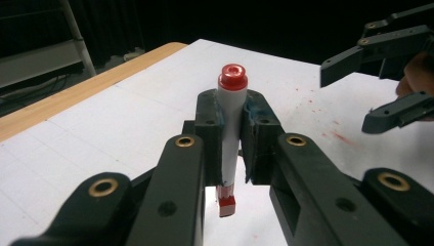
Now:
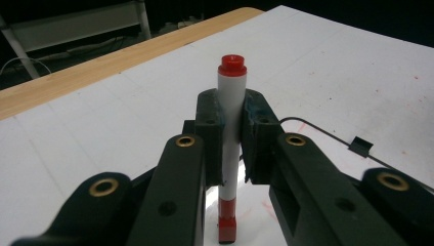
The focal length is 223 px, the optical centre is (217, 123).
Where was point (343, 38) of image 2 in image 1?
[249, 63]
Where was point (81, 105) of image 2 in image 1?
[5, 156]
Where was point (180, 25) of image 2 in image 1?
[126, 57]
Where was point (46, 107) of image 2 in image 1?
out of view
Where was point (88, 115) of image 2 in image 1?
[12, 164]
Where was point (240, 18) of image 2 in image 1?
[165, 54]
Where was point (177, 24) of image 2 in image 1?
[123, 56]
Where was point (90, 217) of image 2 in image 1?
on the gripper
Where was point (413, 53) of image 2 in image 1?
[299, 70]
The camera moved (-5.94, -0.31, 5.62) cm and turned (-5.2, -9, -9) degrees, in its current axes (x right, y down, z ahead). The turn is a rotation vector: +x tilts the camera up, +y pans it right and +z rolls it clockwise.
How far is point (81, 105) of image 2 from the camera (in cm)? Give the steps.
In image 1: (5, 156)
Lens distortion: small
Without the rotation = (5, 156) rotated by (5.2, 9, 9) degrees = (63, 106)
Disparity in x = 63 - 81 = -18 px
Pixels from centre = 63 - 217 = -154 px
Depth = (focal length × move right - pixels from centre × move ahead) / disparity = (223 × (-5.94) - (-154) × 5.62) / (-18) = (-1324.62 - (-865.48)) / (-18) = -459.14 / (-18) = 25.5 cm
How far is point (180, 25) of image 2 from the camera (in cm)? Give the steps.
In image 1: (126, 57)
Lens distortion: small
Without the rotation = (126, 57) rotated by (5.2, 9, 9) degrees = (175, 27)
Disparity in x = 175 - 180 = -5 px, too small to triangulate
Depth by eye ≈ 205.4 cm
